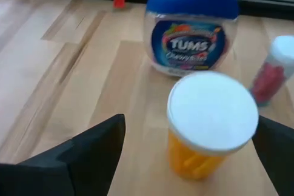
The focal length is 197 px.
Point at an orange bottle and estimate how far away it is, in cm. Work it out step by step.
Location: (208, 126)
Edges: (169, 126), (257, 125)
Span in pixels = √((257 - 169)² + (126 - 125)²) = 88 px
Physical span ≈ 4.2 cm
Distance from the camera = focal length · physical span / span in pixels = 197 · 4.2 / 88 = 9.4 cm
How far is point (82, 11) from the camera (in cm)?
24.9
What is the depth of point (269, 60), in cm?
14.5
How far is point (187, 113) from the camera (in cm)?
9.4
